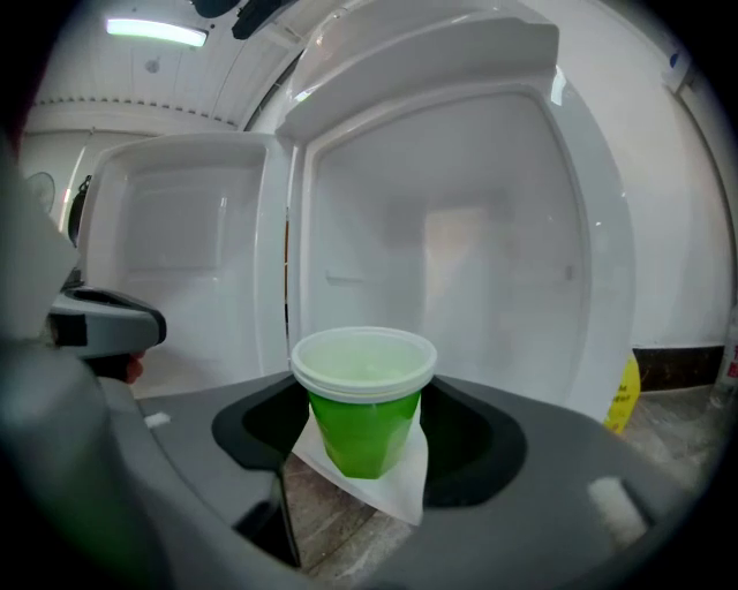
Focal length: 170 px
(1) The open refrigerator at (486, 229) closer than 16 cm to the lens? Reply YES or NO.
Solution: NO
